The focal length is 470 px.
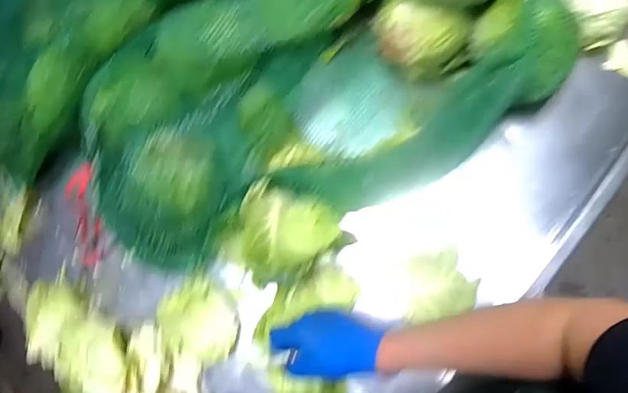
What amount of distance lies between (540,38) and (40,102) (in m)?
0.734

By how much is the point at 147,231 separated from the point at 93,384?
0.296 metres

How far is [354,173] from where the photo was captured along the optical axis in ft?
1.958

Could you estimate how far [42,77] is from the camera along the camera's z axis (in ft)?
2.152

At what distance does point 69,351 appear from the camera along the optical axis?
0.676 m

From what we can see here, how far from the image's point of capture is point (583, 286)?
4.353 ft

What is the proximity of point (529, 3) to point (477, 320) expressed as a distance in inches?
15.34

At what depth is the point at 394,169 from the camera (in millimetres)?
585

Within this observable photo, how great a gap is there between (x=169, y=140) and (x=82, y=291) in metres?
0.352

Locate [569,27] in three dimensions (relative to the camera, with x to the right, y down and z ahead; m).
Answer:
(0.304, -0.218, 0.497)

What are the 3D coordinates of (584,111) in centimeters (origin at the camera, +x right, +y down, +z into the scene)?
(39.5, -13.4, 61.1)

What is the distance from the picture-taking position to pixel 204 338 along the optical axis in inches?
25.77

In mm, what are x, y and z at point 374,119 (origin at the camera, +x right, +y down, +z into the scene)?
(83, -107, 652)

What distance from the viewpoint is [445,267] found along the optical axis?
59.9cm

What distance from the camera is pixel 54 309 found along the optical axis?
714mm

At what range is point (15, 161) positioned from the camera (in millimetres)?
700
